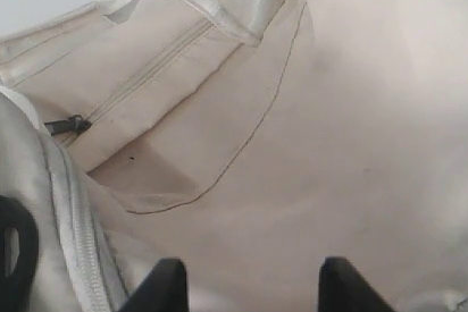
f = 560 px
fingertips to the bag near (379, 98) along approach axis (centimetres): 23.2
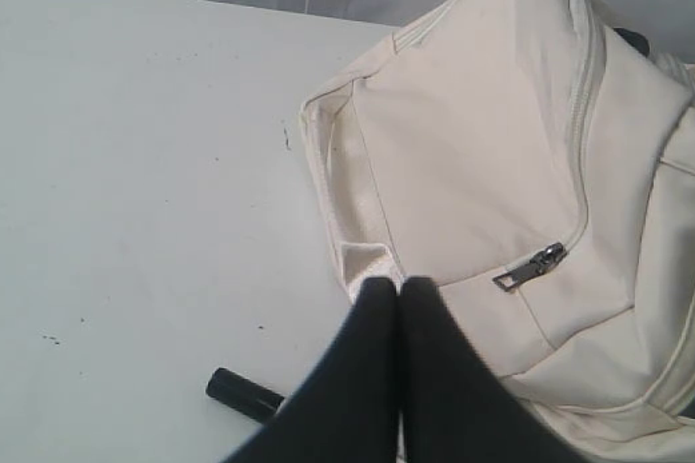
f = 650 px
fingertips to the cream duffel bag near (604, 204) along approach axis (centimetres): 14.0
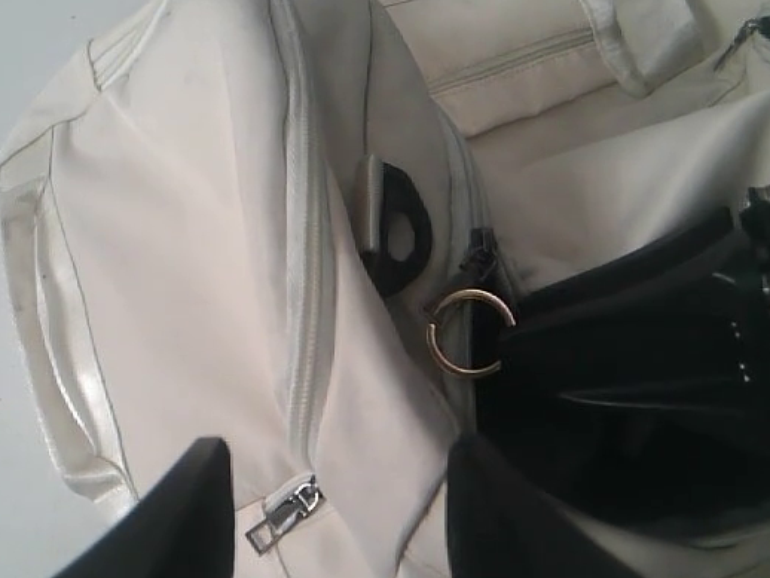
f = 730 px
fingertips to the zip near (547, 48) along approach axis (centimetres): 35.7
